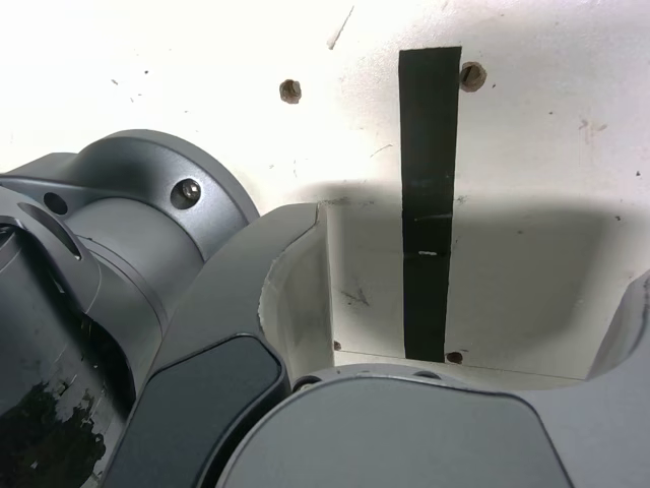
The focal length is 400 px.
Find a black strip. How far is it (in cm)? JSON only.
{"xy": [428, 70], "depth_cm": 13.4}
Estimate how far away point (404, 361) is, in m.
0.213
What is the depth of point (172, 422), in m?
0.062
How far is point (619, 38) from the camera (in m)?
0.116
